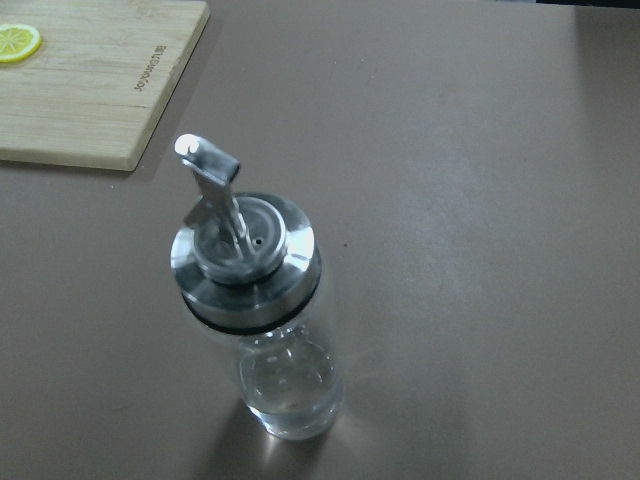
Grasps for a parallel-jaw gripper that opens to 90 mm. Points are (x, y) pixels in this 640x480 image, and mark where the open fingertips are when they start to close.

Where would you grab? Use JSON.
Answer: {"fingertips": [[157, 260], [313, 221]]}

